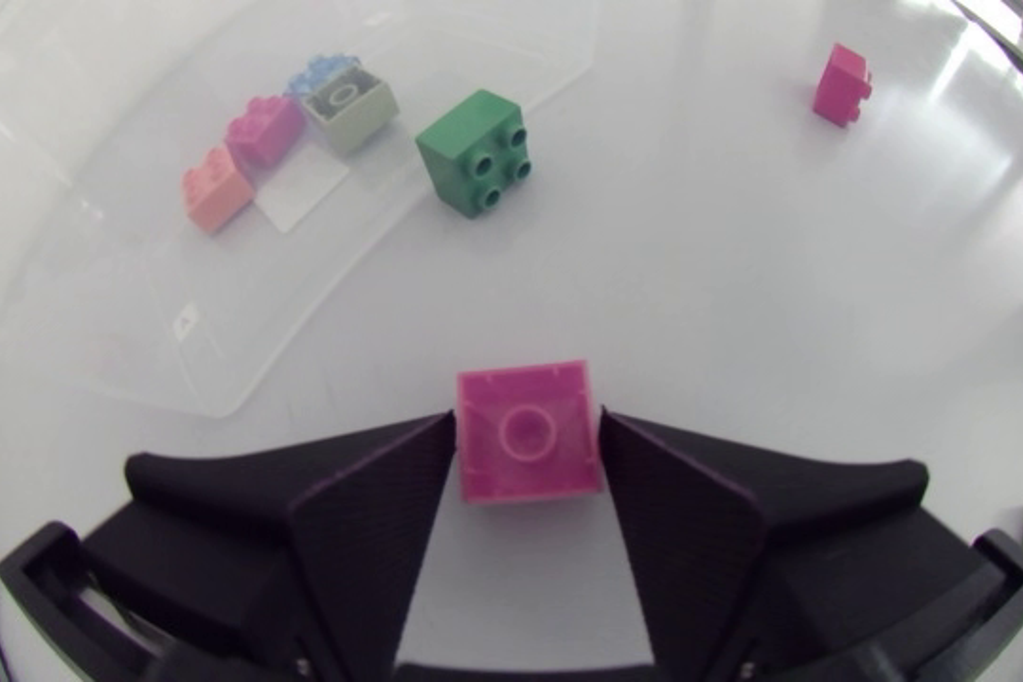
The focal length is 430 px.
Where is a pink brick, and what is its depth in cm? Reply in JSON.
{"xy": [529, 406], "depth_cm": 9.4}
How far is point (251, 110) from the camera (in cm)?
16.8
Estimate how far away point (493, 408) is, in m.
0.10
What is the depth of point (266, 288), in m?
0.15
